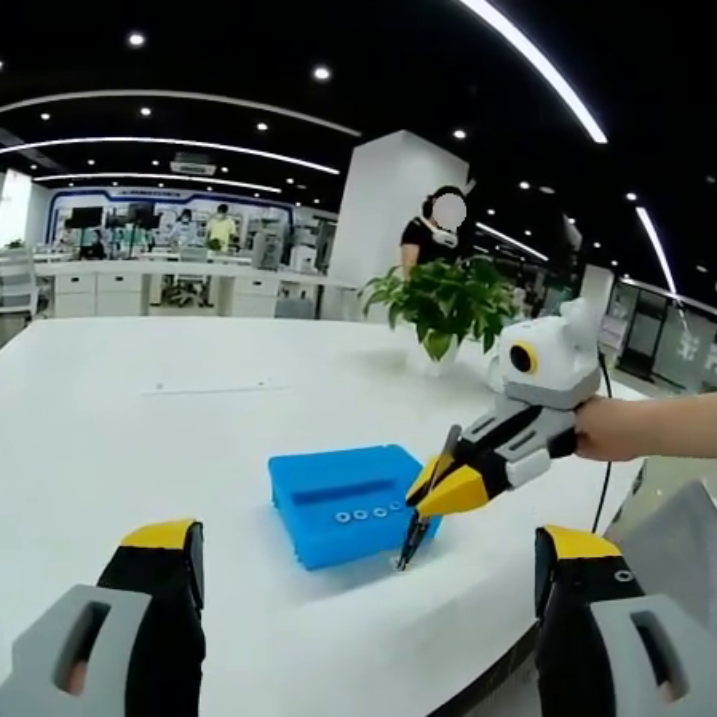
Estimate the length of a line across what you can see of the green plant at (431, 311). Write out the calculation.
Actual size ≈ 32.8 cm
Edge pixels: (388, 317), (511, 300)
Size in the image = √((511 - 388)² + (317 - 300)²) = 124 px
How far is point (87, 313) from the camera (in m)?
1.761
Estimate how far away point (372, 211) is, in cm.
303.8
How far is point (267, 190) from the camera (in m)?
4.775
